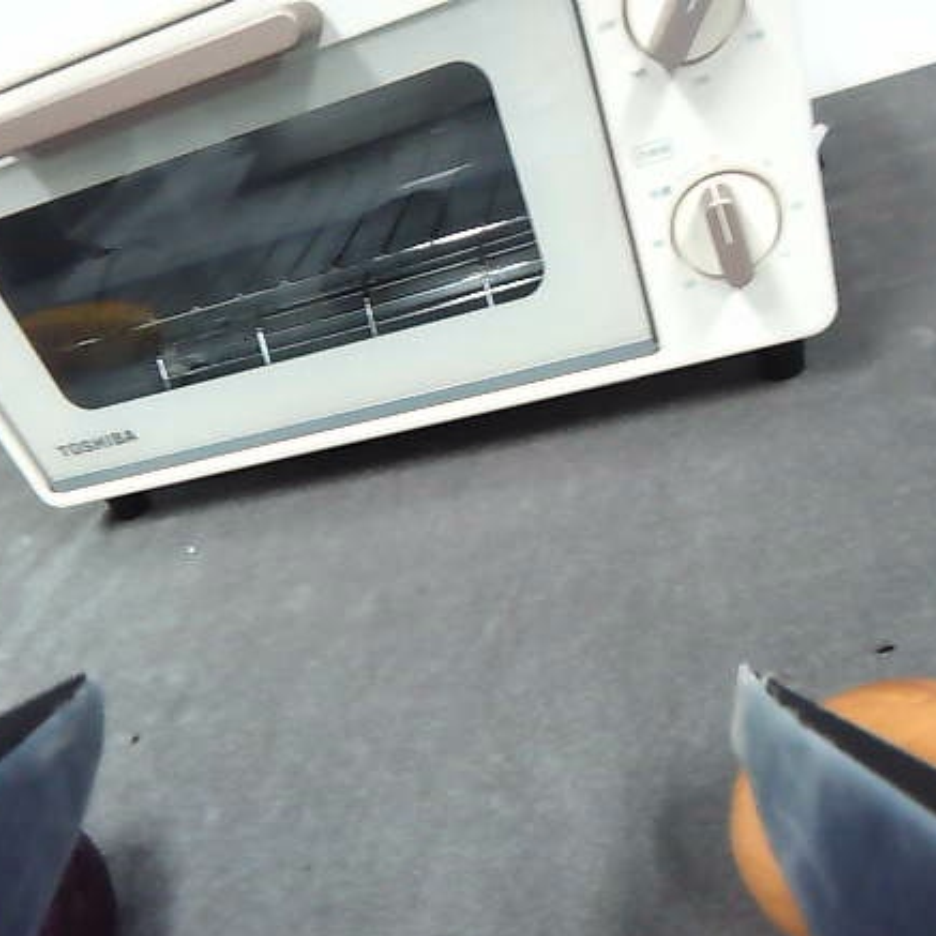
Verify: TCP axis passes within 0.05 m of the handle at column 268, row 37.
No

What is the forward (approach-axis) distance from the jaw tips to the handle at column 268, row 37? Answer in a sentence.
Along the tool axis, the handle at column 268, row 37 sits beyond the tool tip by 21.6 cm.

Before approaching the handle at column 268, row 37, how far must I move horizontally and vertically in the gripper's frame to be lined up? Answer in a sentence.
The alignment correction needed for the handle at column 268, row 37 in the gripper's frame is 4.9 cm left and 10.0 cm up.

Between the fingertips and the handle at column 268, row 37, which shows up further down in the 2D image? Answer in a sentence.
The fingertips are further down in the 2D image.

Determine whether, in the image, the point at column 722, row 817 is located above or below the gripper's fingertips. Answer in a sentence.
The point at column 722, row 817 appears below the gripper's fingertips in the image.

